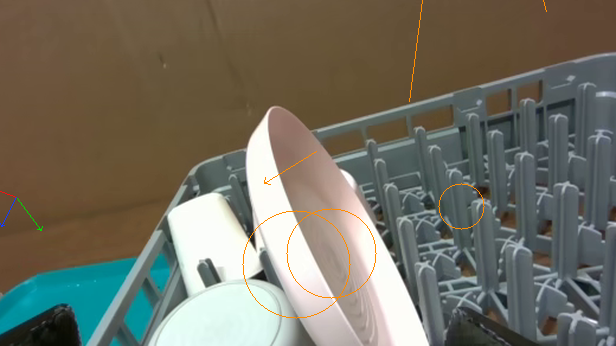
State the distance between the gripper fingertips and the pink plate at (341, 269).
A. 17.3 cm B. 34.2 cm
A
